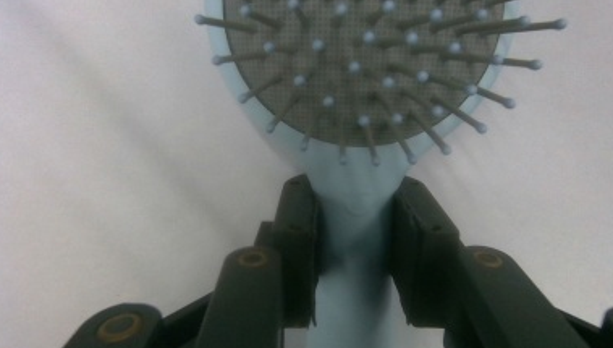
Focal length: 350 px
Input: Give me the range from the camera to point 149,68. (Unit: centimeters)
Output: 12.0 centimeters, roughly.
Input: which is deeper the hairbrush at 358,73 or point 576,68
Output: The more distant is point 576,68.
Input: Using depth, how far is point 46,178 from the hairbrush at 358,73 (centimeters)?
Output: Just about 12.1 centimeters.
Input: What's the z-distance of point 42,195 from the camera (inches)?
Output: That's 5.2 inches.
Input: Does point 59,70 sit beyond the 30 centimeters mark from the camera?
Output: No.
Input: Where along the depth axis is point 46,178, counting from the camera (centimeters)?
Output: I'd estimate 13.1 centimeters.
